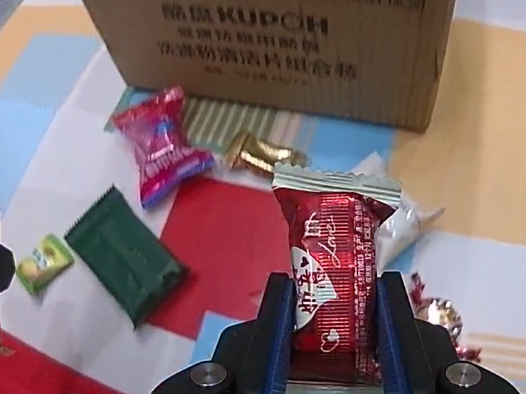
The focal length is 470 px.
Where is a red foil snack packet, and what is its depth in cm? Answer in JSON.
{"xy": [333, 211], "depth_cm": 11.9}
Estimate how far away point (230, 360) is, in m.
0.08
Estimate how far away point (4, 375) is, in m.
0.24
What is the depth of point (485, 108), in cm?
32.5
